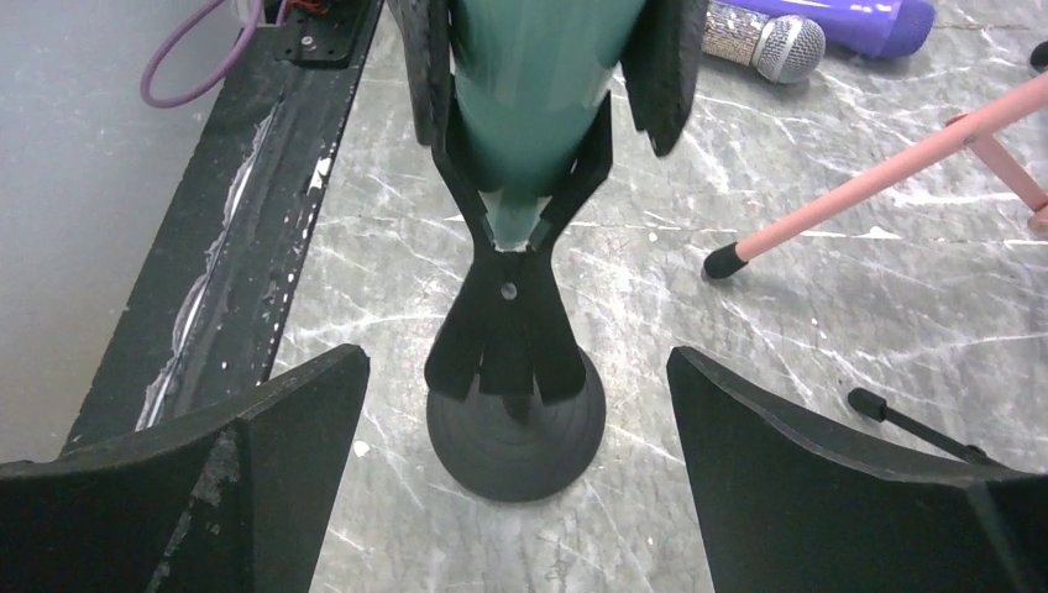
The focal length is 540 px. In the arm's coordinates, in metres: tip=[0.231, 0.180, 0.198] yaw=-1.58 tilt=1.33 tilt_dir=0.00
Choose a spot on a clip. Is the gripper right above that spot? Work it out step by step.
Clip: pixel (508, 324)
Where the gripper would land: (513, 361)
Gap right in the picture ≈ 0.000 m
Gap up in the picture ≈ 0.004 m
Picture right, in the arm's axes = (cos(yaw), sin(yaw)) = (cos(-1.58), sin(-1.58)) = (-0.009, -1.000)
Picture up, in the arm's axes = (-sin(yaw), cos(yaw)) = (1.000, -0.009)
Move = gap right × picture right + gap up × picture up = 0.000 × (-0.009, -1.000) + 0.004 × (1.000, -0.009) = (0.004, 0.000) m
Target = tip + move = (0.231, 0.180) + (0.004, 0.000) = (0.235, 0.180) m
Length of the move = √(0.004² + 0.000²) = 0.004 m
Lined up (within 0.02 m)? 0.004 < 0.02, so yes
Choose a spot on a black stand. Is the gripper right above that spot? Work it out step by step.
Black stand: pixel (515, 433)
Where the gripper would land: (513, 361)
Gap right in the picture ≈ -0.014 m
Gap up in the picture ≈ 0.020 m (measured in the arm's xy plane; from this camera angle, the point appears below the landing spot)
Picture right, in the arm's axes = (cos(yaw), sin(yaw)) = (cos(-1.58), sin(-1.58)) = (-0.009, -1.000)
Picture up, in the arm's axes = (-sin(yaw), cos(yaw)) = (1.000, -0.009)
Move = gap right × picture right + gap up × picture up = -0.014 × (-0.009, -1.000) + 0.020 × (1.000, -0.009) = (0.020, 0.014) m
Target = tip + move = (0.231, 0.180) + (0.020, 0.014) = (0.251, 0.194) m
Length of the move = √(0.020² + 0.014²) = 0.024 m
Lined up (within 0.02 m)? 0.024 ≥ 0.02, so no
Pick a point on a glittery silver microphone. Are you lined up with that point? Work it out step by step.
Glittery silver microphone: pixel (764, 42)
Where the gripper would land: (513, 361)
Gap right in the picture ≈ 0.179 m
Gap up in the picture ≈ 0.317 m
Picture right, in the arm's axes = (cos(yaw), sin(yaw)) = (cos(-1.58), sin(-1.58)) = (-0.009, -1.000)
Picture up, in the arm's axes = (-sin(yaw), cos(yaw)) = (1.000, -0.009)
Move = gap right × picture right + gap up × picture up = 0.179 × (-0.009, -1.000) + 0.317 × (1.000, -0.009) = (0.315, -0.182) m
Target = tip + move = (0.231, 0.180) + (0.315, -0.182) = (0.546, -0.002) m
Length of the move = √(0.315² + (-0.182)²) = 0.364 m
Lined up (within 0.02 m)? 0.364 ≥ 0.02, so no
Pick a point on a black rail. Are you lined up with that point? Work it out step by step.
Black rail: pixel (247, 210)
Where the gripper would land: (513, 361)
Gap right in the picture ≈ -0.227 m
Gap up in the picture ≈ 0.192 m
Picture right, in the arm's axes = (cos(yaw), sin(yaw)) = (cos(-1.58), sin(-1.58)) = (-0.009, -1.000)
Picture up, in the arm's axes = (-sin(yaw), cos(yaw)) = (1.000, -0.009)
Move = gap right × picture right + gap up × picture up = -0.227 × (-0.009, -1.000) + 0.192 × (1.000, -0.009) = (0.194, 0.225) m
Target = tip + move = (0.231, 0.180) + (0.194, 0.225) = (0.425, 0.405) m
Length of the move = √(0.194² + 0.225²) = 0.297 m
Lined up (within 0.02 m)? 0.297 ≥ 0.02, so no
